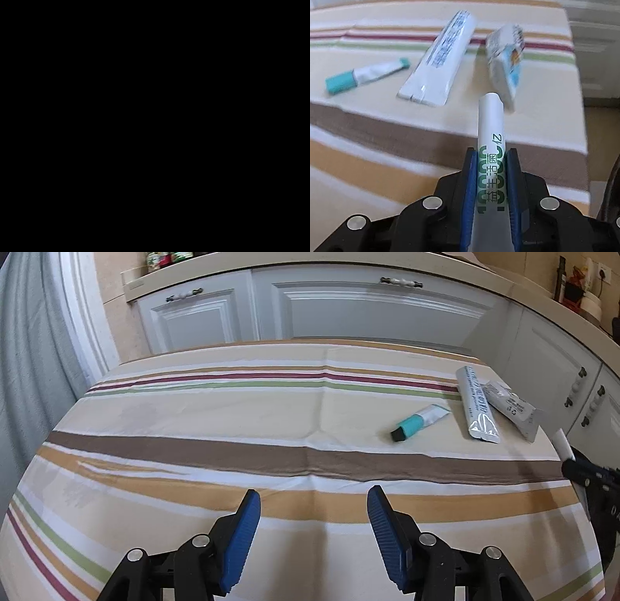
measured depth of the crumpled white packet located at x=505, y=60	170 millimetres
the teal-capped tube located at x=363, y=76 distance to camera	225 millimetres
3D dist the crumpled white packet located at x=505, y=60 to the teal-capped tube located at x=363, y=76	140 millimetres
camera-to-long silver sachet located at x=443, y=57 distance	212 millimetres
